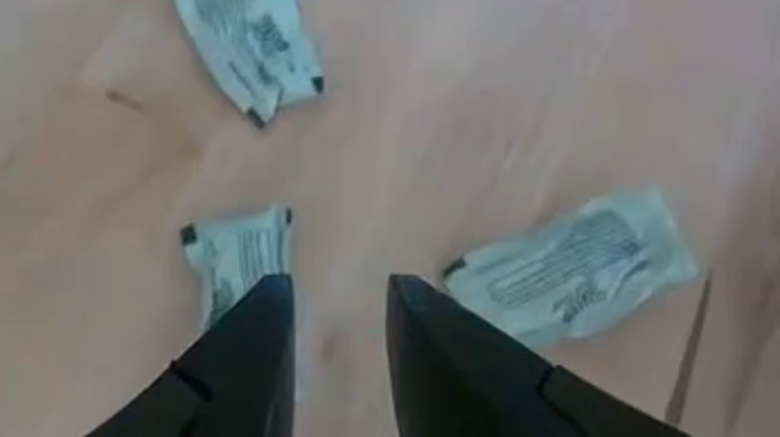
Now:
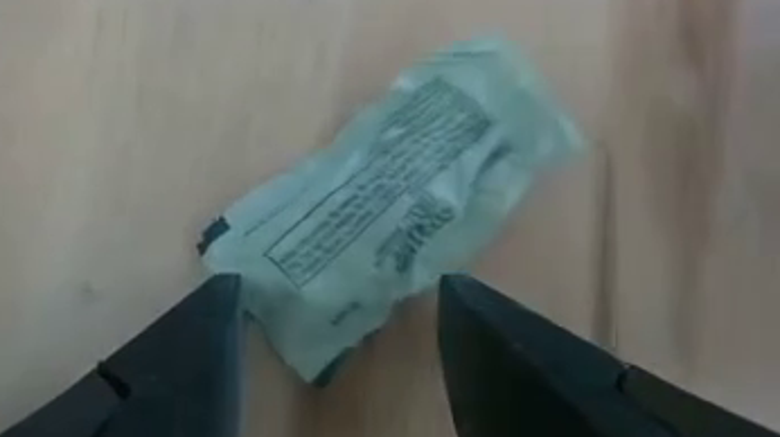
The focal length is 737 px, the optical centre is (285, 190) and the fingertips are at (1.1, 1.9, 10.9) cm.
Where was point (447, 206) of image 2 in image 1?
[603, 290]
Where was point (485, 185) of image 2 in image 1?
[628, 284]
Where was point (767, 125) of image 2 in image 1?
out of view
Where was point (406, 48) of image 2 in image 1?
[594, 185]
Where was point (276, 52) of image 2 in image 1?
[512, 166]
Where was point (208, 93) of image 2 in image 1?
[463, 180]
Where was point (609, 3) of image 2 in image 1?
[733, 189]
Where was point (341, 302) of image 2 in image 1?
[527, 327]
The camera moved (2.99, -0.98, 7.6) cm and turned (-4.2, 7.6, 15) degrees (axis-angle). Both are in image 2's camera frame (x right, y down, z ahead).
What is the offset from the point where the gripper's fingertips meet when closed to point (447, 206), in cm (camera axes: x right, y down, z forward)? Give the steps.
Same point in image 1: (603, 290)
Lens distortion: small
Without the rotation = (603, 290) rotated by (4.2, -7.6, -15) degrees = (500, 164)
Disparity in x = 500 − 447 = 53 px
Pixels from centre = 500 − 285 = 215 px
Depth = (focal length × move right − pixels from centre × move ahead) / disparity = (737 × 2.99 − 215 × 7.6) / 53 = (2203.63 − 1634) / 53 = 569.63 / 53 = 10.7 cm
Right of the camera = (x − centre x) × depth / focal length = (447 − 285) × 10.7 / 737 = 2.4 cm
Down from the camera = (y − centre y) × depth / focal length = (206 − 190) × 10.7 / 737 = 0.2 cm
Offset = (right, down, depth) − fingertips = (2.4, 0.2, 10.7) − (1.1, 1.9, 10.9) = (1.3, -1.7, -0.2) cm
Is that point where the fingertips would close? maybe
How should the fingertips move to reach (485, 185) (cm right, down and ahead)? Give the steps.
Same point in image 1: (628, 284)
Lens distortion: small
Without the rotation = (628, 284) rotated by (4.2, -7.6, -15) degrees = (521, 152)
Disparity in x = 521 − 485 = 36 px
Pixels from centre = 521 − 285 = 236 px
Depth = (focal length × move right − pixels from centre × move ahead) / disparity = (737 × 2.99 − 236 × 7.6) / 36 = (2203.63 − 1793.6) / 36 = 410.03 / 36 = 11.4 cm
Right of the camera = (x − centre x) × depth / focal length = (485 − 285) × 11.4 / 737 = 3.1 cm
Down from the camera = (y − centre y) × depth / focal length = (185 − 190) × 11.4 / 737 = -0.1 cm
Offset = (right, down, depth) − fingertips = (3.1, -0.1, 11.4) − (1.1, 1.9, 10.9) = (2.0, -2.0, 0.5) cm
Is that point where the fingertips would close? maybe
